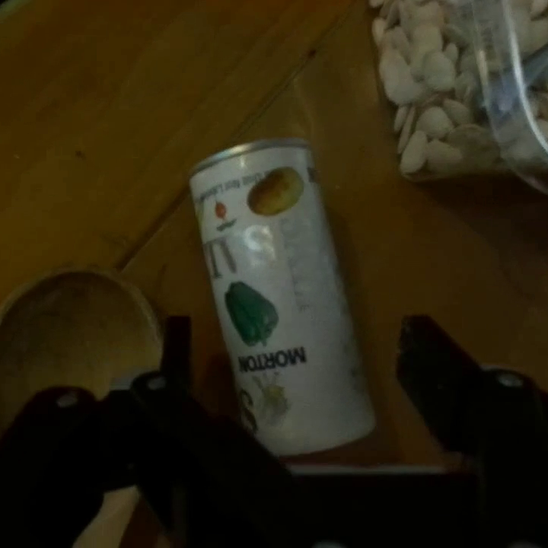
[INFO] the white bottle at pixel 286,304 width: 3.8 centimeters
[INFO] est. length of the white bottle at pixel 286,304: 8.9 centimeters
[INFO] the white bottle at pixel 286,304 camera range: 15.6 centimeters
